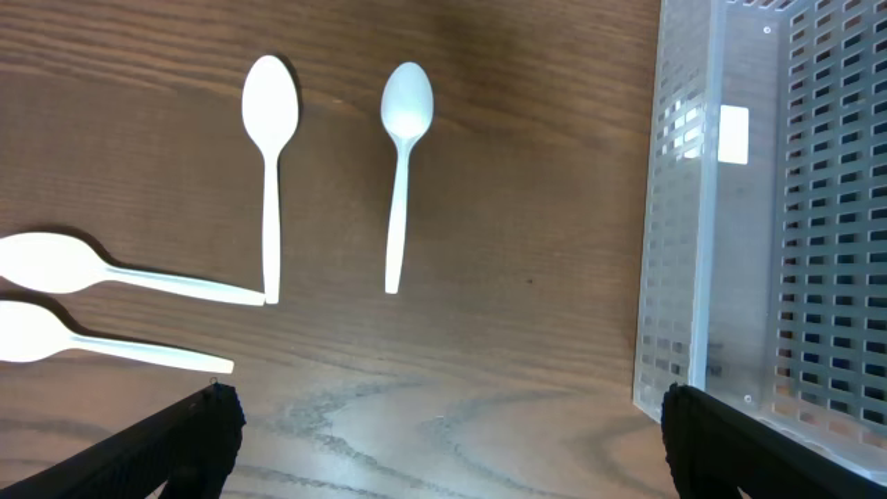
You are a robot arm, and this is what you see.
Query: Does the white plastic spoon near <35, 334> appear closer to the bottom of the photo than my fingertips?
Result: no
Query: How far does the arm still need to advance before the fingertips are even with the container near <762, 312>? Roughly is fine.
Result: 22 centimetres
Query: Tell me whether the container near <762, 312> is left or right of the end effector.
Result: right
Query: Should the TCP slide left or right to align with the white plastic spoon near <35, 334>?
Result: left
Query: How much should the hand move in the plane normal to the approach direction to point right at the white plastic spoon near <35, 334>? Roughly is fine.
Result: 27 centimetres left, then 10 centimetres down
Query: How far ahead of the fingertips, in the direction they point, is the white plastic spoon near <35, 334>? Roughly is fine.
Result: 16 centimetres
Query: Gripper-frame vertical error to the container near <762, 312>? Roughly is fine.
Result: 12 centimetres down
